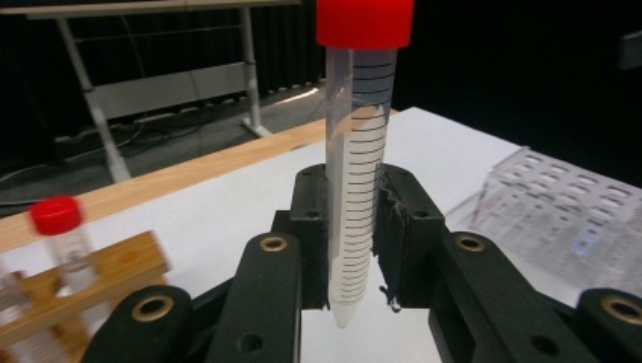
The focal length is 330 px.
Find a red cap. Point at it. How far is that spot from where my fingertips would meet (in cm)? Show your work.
Where the fingertips would meet: pixel (349, 203), depth ~ 11.4 cm
Red cap: pixel (359, 24), depth ~ 6.2 cm
Forward = object depth - fingertip depth = 6.2 - 11.4 = -5.2 cm
Right of the fingertips ~ -0.2 cm
Down from the fingertips ~ -3.7 cm
Total distance = sqrt(forward**2 + right**2 + down**2) = sqrt((-5.2)**2 + (-0.2)**2 + (-3.7)**2) = 6.4 cm
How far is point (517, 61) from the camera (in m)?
0.88
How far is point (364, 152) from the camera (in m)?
0.07
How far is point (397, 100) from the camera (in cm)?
148.9
